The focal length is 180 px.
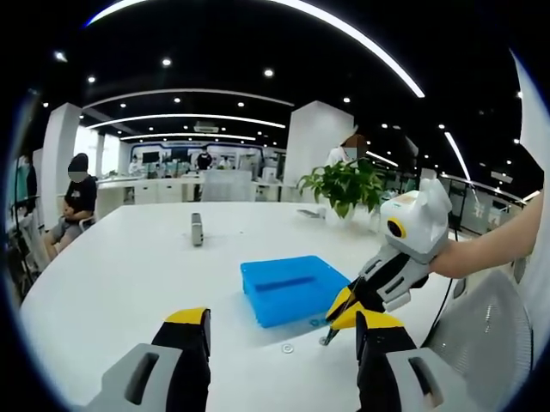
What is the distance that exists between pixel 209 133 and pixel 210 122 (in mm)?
352

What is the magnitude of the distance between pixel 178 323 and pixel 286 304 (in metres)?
0.18

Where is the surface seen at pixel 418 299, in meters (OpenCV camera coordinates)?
(0.312, 0.178, 0.307)

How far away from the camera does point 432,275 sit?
0.42m

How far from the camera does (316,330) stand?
0.798ft

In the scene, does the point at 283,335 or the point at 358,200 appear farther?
the point at 358,200

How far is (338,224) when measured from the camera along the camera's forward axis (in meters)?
0.83

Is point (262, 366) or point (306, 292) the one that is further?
point (306, 292)

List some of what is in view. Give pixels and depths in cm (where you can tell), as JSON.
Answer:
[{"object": "thin metal tweezers", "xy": [326, 338]}, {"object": "small metal washer", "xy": [287, 348], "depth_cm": 20.4}, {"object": "white bench", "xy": [129, 274]}, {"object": "blue rectangular plastic container", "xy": [287, 288], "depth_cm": 34.1}]

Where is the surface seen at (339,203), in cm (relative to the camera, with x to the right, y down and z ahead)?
(23.3, -8.1, 73.5)

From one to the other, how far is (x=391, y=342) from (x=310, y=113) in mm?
3505

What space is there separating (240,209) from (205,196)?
81.3 cm

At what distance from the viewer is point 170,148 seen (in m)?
4.30

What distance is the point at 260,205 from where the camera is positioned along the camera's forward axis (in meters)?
1.11

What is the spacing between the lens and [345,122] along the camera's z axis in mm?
2969

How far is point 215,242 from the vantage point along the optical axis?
1.697 ft

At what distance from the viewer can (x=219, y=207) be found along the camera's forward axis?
96.0 cm

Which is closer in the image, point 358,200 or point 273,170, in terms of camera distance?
point 358,200
